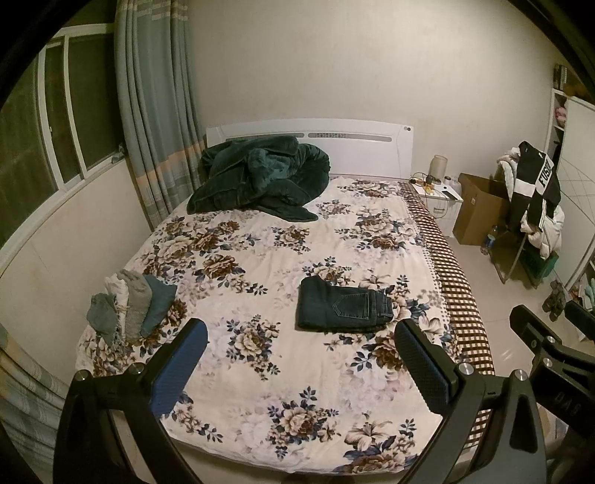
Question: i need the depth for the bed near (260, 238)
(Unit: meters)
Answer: Approximately 1.116 m.

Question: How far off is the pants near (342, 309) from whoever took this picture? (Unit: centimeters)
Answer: Close to 74.6 cm.

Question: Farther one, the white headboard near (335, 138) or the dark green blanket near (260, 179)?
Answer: The white headboard is more distant.

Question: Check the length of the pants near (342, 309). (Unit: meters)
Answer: About 0.331 m.

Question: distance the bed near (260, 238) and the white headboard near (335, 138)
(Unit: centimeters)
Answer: Looks like 109.4 cm.

